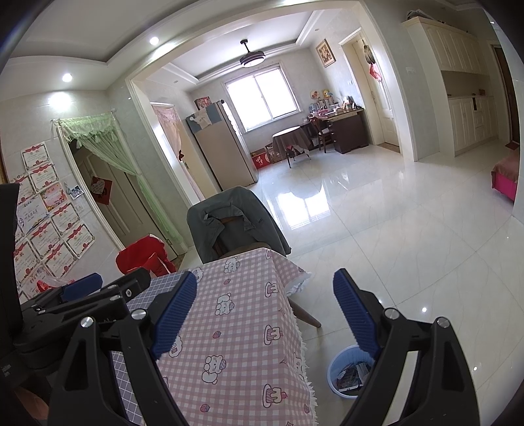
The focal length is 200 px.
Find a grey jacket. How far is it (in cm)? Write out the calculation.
Pixel: (257, 226)
Opposite edges: (194, 243), (272, 217)
Size in the image = √((272 - 194)² + (243 - 217)²) = 82 px
True size ≈ 55.3 cm
Depth = focal length · true size / size in the image = 200 · 55.3 / 82 = 134.9 cm
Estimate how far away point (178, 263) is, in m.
2.414
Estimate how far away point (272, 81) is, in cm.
406.7
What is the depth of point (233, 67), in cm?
351.3
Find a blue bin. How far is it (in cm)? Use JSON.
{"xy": [350, 355], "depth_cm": 67.2}
